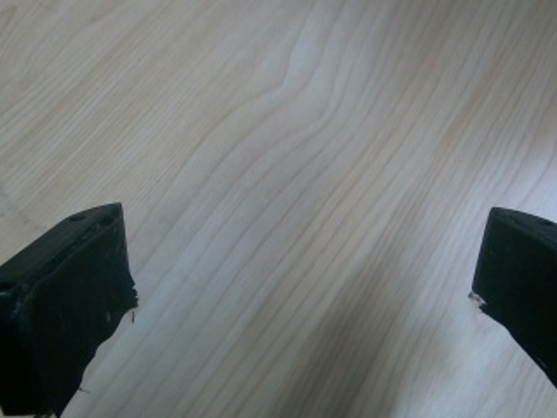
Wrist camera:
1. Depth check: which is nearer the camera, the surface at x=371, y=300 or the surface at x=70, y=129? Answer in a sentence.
In the comparison between the surface at x=371, y=300 and the surface at x=70, y=129, the closer to the camera is the surface at x=371, y=300.
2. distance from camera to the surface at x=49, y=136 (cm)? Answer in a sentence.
The surface at x=49, y=136 is at a depth of 18 centimetres.
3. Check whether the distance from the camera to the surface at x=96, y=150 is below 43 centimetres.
Yes.
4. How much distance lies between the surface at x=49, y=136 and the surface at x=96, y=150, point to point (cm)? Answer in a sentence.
The distance from the surface at x=49, y=136 to the surface at x=96, y=150 is 3 centimetres.
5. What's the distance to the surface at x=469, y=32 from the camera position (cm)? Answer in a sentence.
The picture puts the surface at x=469, y=32 at a depth of 17 centimetres.
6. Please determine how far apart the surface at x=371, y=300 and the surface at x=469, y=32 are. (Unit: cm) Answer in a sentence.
Going straight from the surface at x=371, y=300 to the surface at x=469, y=32 covers 13 centimetres.
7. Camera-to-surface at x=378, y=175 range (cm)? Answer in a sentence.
The surface at x=378, y=175 has a depth from the camera of 16 centimetres.
